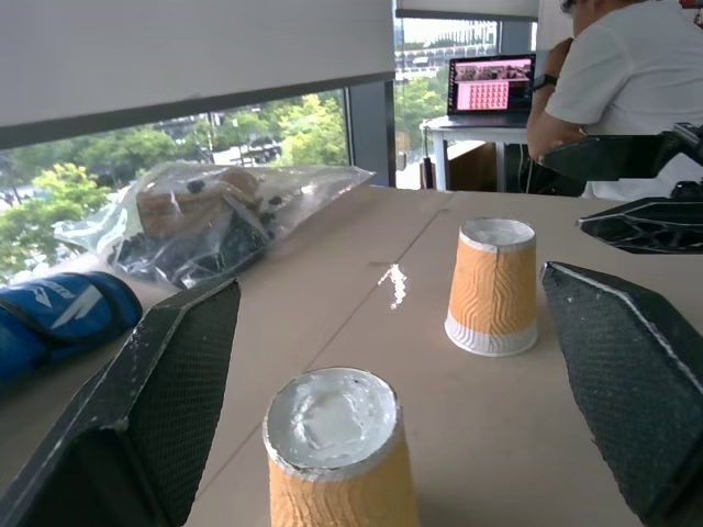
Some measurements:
Prompt: At which pixel can you see the laptop, and how far away, in cm? It may not be in the frame, in which case answer "absent".
Response: <491, 83>, 150 cm

Prompt: person visible? (yes/no)
Response: yes

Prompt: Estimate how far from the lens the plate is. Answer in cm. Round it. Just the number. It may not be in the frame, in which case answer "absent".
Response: absent

